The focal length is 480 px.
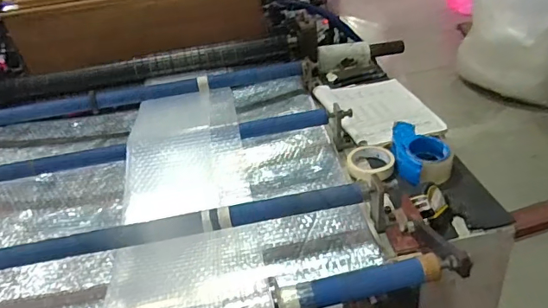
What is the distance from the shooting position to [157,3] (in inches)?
54.09

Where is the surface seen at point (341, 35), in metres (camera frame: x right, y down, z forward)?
(0.216, -0.376, 1.534)

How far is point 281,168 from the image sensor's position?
1024 millimetres

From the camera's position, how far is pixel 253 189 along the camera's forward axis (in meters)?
0.985

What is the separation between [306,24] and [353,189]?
66.0 cm

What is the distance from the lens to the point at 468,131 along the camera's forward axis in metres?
2.330

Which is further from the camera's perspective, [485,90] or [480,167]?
[485,90]

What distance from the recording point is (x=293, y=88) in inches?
51.21

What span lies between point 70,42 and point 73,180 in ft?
1.615

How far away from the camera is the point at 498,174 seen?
88.98 inches

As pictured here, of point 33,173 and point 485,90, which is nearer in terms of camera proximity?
point 33,173

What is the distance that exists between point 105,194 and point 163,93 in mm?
332

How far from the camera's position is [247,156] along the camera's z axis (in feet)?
3.585

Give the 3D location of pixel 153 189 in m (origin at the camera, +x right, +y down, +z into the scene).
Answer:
(-0.225, 0.067, 0.897)

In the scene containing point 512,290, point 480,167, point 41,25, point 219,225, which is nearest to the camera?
point 219,225

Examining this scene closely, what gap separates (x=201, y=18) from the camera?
53.92 inches

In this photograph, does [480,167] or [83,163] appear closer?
[83,163]

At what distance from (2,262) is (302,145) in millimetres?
626

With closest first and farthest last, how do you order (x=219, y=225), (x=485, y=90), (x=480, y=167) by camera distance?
(x=219, y=225) → (x=480, y=167) → (x=485, y=90)

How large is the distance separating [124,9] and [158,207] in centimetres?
75.7

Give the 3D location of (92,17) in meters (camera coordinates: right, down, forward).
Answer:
(-0.515, -0.387, 1.368)

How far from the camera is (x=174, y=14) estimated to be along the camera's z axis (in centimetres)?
138.1

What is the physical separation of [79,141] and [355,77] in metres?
0.753
